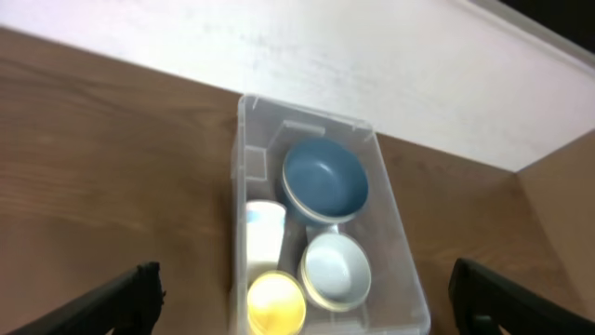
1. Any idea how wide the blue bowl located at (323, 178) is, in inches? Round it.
6 inches
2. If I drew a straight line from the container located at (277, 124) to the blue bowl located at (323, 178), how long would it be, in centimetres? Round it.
14 centimetres
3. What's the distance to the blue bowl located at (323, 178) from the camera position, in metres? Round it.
0.60 metres
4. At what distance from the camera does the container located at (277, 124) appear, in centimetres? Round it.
58 centimetres
